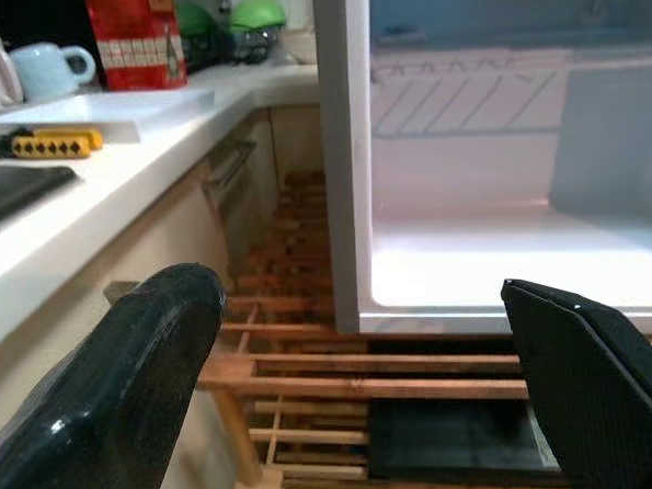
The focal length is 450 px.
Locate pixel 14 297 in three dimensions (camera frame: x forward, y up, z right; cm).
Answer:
(25.7, -3.1, -18.0)

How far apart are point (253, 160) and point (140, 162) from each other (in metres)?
0.33

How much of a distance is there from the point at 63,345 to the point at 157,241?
151mm

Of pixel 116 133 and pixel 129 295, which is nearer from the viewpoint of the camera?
pixel 129 295

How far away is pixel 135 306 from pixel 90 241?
0.29 meters

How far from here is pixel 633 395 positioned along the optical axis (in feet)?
0.20

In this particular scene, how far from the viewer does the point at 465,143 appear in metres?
0.52

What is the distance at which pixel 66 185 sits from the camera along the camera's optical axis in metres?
0.38

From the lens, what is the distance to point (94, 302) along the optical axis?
0.35 meters

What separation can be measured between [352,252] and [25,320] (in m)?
0.24

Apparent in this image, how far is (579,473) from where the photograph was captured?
0.234 feet

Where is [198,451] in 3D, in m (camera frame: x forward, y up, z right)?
(0.527, -0.245, -0.150)

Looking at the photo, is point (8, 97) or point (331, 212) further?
point (8, 97)

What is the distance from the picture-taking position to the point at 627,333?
0.07m

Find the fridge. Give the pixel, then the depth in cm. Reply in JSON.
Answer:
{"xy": [495, 257], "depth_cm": 46.9}

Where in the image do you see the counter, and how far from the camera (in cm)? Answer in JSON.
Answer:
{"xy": [101, 190], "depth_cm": 36.6}

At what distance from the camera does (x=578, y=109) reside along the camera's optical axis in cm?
48.8

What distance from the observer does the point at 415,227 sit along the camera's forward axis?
0.53 metres
